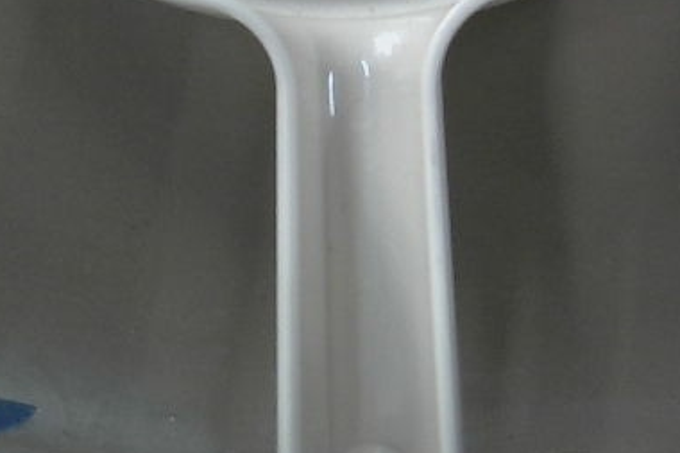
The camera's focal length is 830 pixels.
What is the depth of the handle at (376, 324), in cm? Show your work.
Actual size ~ 2.7 cm
Edges: (280, 327), (452, 323)
Apparent size = sqrt((452 - 280)**2 + (327 - 323)**2) = 172 px
Distance = focal length * actual size / apparent size = 830 * 2.7 / 172 = 13.0 cm
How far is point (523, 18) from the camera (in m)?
0.21
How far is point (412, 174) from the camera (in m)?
0.14
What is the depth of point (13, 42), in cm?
21.7
